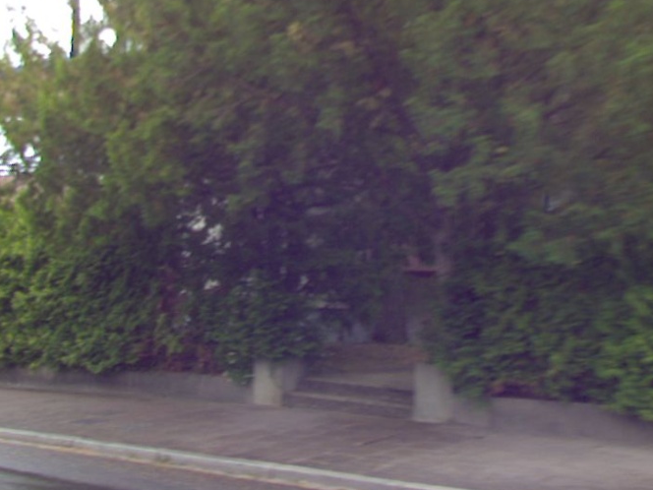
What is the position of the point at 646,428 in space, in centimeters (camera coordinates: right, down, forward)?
(312, 174, 963)

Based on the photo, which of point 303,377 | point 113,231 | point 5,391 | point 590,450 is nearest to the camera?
point 590,450

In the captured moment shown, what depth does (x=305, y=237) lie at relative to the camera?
12.5 meters

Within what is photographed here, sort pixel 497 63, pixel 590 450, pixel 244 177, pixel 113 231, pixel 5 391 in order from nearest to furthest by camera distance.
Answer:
pixel 497 63 < pixel 590 450 < pixel 244 177 < pixel 113 231 < pixel 5 391

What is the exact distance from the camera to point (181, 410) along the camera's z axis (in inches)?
491

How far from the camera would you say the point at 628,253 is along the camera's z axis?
375 inches

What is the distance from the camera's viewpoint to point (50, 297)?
593 inches

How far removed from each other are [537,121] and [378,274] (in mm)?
5022

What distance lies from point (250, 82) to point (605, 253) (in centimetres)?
382

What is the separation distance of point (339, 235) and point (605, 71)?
18.2ft

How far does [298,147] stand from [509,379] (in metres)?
3.28

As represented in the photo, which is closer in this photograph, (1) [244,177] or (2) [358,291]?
(1) [244,177]

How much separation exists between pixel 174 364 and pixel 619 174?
764cm

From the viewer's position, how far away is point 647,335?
370 inches

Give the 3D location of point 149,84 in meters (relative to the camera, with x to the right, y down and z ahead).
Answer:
(-1.74, -1.54, 9.65)

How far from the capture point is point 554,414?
33.5 feet

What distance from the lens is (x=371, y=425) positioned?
1092 cm

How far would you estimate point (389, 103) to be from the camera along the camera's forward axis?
9775mm

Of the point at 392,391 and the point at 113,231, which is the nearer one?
the point at 392,391

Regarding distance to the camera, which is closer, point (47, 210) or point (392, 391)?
point (392, 391)

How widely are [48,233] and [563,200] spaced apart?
7523 millimetres

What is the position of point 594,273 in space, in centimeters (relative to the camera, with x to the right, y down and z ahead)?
(269, 28, 997)

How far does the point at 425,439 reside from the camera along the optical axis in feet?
32.7
